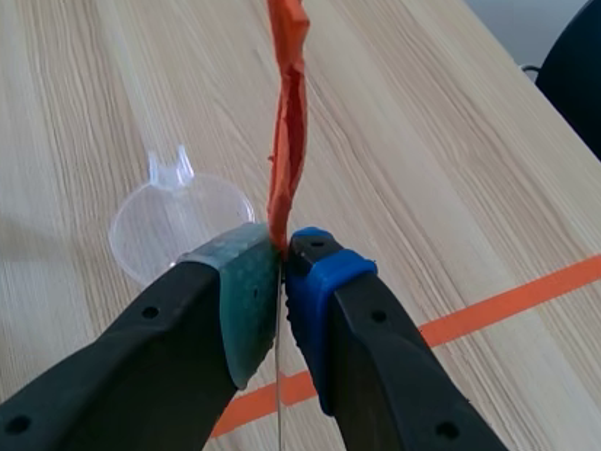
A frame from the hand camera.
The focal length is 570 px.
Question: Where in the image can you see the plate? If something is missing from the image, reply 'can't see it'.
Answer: <176, 224>

